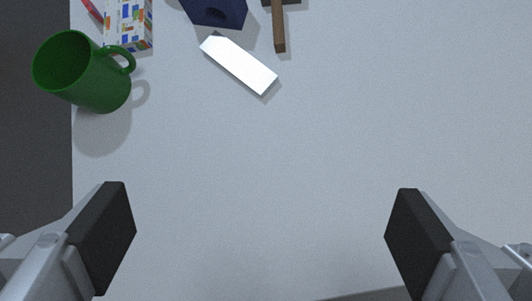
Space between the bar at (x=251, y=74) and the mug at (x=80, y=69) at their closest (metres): 0.087 m
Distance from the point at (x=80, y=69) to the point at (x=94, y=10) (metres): 0.093 m
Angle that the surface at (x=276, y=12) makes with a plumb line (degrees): 90°
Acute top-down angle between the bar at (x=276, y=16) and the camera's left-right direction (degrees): 87°
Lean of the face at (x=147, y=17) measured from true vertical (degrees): 2°
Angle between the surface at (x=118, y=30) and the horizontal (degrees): 0°
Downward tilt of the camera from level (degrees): 73°
